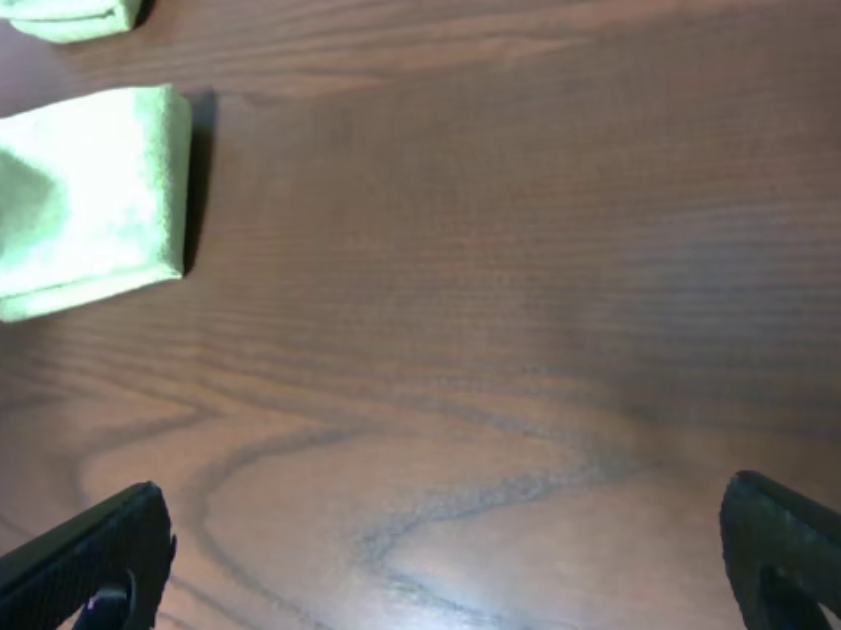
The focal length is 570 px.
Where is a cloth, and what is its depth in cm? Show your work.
Location: (72, 167)
Edges: (47, 105), (96, 299)
Span in the image = sqrt((96 - 47)^2 + (299 - 105)^2) = 200 px
Physical span ≈ 11.6 cm
Distance from the camera = focal length * physical span / span in the image = 570 * 11.6 / 200 = 33.1 cm
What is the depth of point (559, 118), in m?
0.24
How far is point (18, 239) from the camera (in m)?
0.33
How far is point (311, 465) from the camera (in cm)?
24.0
